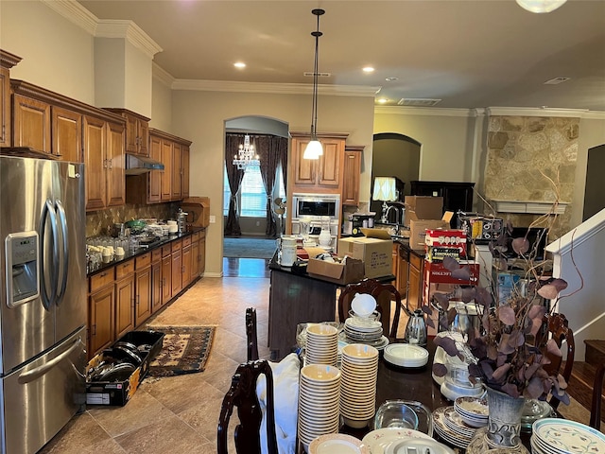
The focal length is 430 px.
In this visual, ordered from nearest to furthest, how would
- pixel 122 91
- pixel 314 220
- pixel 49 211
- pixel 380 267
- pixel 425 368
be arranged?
pixel 425 368 → pixel 49 211 → pixel 380 267 → pixel 122 91 → pixel 314 220

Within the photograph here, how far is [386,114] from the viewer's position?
8.62 meters

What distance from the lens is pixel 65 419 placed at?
285cm

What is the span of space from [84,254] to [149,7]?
8.09ft

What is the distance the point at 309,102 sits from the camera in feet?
23.4

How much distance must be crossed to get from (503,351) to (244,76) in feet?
20.2

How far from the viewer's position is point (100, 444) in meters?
2.75

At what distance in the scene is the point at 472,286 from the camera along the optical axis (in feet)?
4.54

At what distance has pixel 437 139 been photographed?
860 centimetres

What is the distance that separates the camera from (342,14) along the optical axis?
407 cm

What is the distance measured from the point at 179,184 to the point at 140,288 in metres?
2.50

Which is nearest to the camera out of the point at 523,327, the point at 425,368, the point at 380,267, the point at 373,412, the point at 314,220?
the point at 523,327

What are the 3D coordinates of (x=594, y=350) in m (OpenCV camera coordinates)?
(2.46, 1.04, 3.63)

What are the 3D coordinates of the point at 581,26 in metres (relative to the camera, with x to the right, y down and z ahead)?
(2.71, -1.95, 4.17)

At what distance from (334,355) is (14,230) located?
184 centimetres

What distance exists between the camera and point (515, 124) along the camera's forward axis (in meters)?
8.27

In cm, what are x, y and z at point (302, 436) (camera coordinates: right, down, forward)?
(0, 69, 142)

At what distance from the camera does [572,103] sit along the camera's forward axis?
7680mm

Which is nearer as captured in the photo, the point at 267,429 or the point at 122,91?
the point at 267,429

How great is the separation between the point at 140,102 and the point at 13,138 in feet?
7.57

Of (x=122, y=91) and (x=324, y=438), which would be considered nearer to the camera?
(x=324, y=438)

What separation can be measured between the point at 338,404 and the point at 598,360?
126 inches

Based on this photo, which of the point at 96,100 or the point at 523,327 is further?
the point at 96,100
